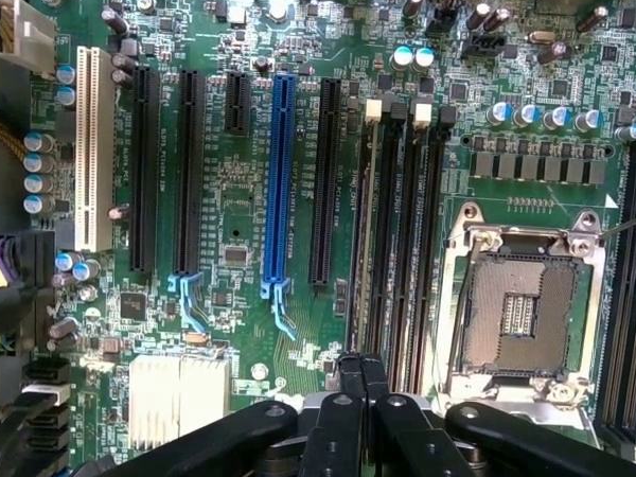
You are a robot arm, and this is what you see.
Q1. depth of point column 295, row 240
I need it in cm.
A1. approximately 19.3 centimeters

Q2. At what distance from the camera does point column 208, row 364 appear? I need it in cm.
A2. approximately 19.2 centimeters

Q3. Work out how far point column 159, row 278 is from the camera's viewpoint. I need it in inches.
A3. approximately 7.7 inches

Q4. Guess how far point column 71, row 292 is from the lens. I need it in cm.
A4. approximately 19.5 centimeters

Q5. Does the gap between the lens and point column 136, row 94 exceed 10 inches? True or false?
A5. false

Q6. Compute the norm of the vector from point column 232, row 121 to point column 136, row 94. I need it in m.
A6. approximately 0.044 meters

